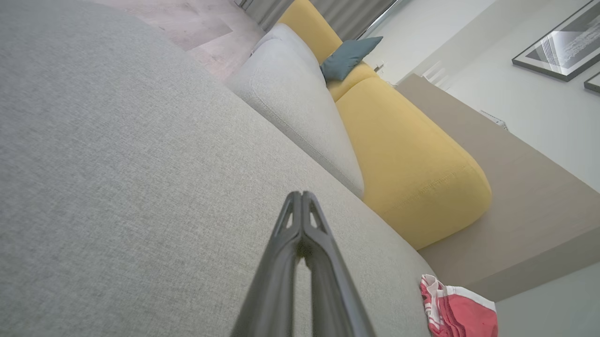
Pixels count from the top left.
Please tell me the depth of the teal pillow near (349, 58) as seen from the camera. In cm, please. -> Approximately 176.3 cm.
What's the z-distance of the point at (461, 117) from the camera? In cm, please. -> Approximately 117.5 cm.
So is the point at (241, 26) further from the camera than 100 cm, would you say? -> Yes.
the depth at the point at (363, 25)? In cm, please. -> Approximately 325.1 cm.
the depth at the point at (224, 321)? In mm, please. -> Approximately 168 mm.
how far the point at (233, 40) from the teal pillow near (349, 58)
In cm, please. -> Approximately 96.3 cm.
